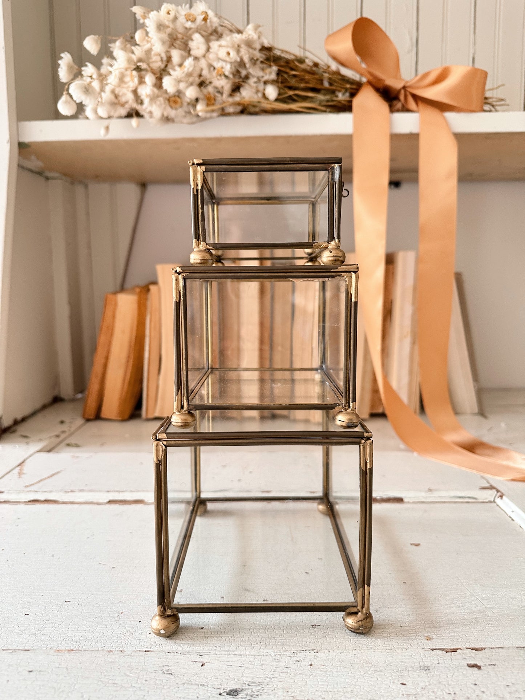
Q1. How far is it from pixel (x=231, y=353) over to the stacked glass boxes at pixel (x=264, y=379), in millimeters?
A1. approx. 22 mm

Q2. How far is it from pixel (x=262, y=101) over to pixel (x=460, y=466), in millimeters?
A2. approx. 270 mm

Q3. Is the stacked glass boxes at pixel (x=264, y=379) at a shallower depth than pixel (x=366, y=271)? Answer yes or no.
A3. yes

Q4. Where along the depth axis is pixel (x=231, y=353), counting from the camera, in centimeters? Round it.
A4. approx. 34 cm

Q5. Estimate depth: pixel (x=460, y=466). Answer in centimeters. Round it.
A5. approx. 43 cm

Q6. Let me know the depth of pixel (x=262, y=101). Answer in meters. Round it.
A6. approx. 0.44 m

